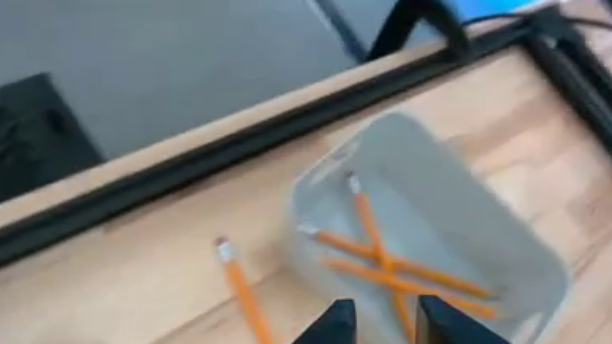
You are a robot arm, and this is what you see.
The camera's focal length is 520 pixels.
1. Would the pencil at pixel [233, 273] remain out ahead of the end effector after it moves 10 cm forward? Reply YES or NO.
YES
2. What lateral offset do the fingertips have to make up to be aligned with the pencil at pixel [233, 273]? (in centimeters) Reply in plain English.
Looks like 8.9 cm left.
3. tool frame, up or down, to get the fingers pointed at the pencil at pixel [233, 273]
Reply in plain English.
It's down.
